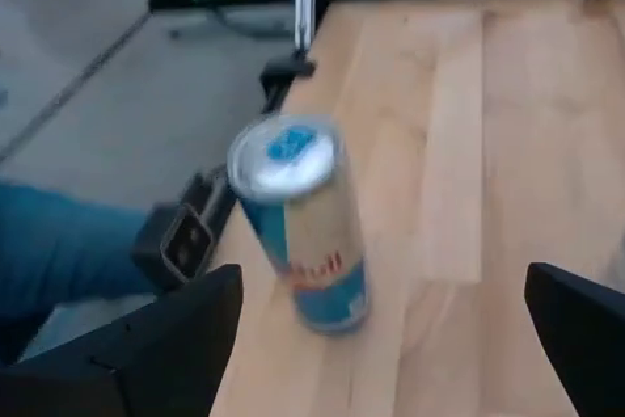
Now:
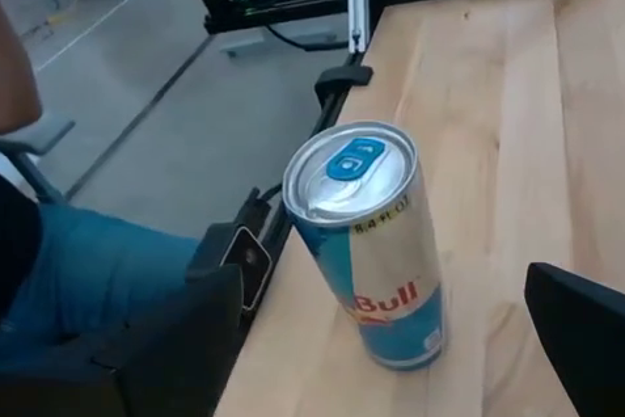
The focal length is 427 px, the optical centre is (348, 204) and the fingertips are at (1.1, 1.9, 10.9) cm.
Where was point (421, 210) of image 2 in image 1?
[347, 192]
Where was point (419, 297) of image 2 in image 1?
[344, 266]
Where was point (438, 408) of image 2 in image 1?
[362, 368]
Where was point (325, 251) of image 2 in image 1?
[263, 222]
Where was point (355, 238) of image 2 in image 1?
[289, 213]
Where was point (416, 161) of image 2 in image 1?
[342, 152]
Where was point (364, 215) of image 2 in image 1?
[298, 194]
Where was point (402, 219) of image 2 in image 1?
[330, 199]
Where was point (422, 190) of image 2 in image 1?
[349, 176]
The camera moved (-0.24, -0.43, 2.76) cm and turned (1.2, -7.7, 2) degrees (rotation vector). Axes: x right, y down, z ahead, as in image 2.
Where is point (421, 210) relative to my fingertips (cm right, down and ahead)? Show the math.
In image 1: (347, 192)
Lens distortion: small
Without the rotation = (347, 192) rotated by (-1.2, 7.7, -2) degrees = (404, 200)
Parallax in x = 404 - 421 = -17 px
Pixels from centre = 404 - 348 = 56 px
Depth = (focal length × move right - pixels from centre × move ahead) / parallax = (427 × (-0.24) - 56 × 2.76) / (-17) = (-102.48 - 154.56) / (-17) = -257.04 / (-17) = 15.1 cm
Right of the camera = (x - centre x) × depth / focal length = (421 - 348) × 15.1 / 427 = 2.6 cm
Down from the camera = (y - centre y) × depth / focal length = (210 - 204) × 15.1 / 427 = 0.2 cm
From the fingertips = (right, down, depth) - fingertips = (2.6, 0.2, 15.1) - (1.1, 1.9, 10.9) = (1.5, -1.7, 4.2) cm
If I closed now, would that point be between the fingertips? no
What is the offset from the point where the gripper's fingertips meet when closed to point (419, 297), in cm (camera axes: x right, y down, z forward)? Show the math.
In image 1: (344, 266)
Lens distortion: small
Without the rotation = (344, 266) rotated by (-1.2, 7.7, -2) degrees = (404, 275)
Parallax in y = 275 - 297 = -22 px
Pixels from centre = 275 - 204 = 71 px
Depth = (focal length × move down - pixels from centre × move ahead) / parallax = (427 × (-0.43) - 71 × 2.76) / (-22) = (-183.61 - 195.96) / (-22) = -379.57 / (-22) = 17.3 cm
Right of the camera = (x - centre x) × depth / focal length = (419 - 348) × 17.3 / 427 = 2.9 cm
Down from the camera = (y - centre y) × depth / focal length = (297 - 204) × 17.3 / 427 = 3.8 cm
From the fingertips = (right, down, depth) - fingertips = (2.9, 3.8, 17.3) - (1.1, 1.9, 10.9) = (1.8, 1.9, 6.4) cm
If I closed now, would that point be between the fingertips? no
